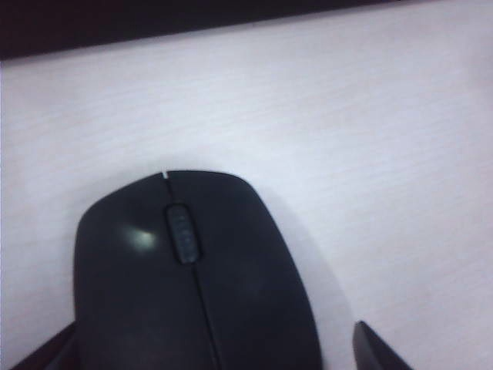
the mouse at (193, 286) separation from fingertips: 1.4 cm.
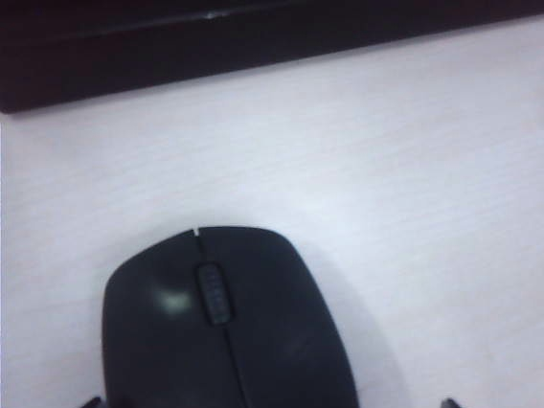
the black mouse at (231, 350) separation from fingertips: 2.0 cm.
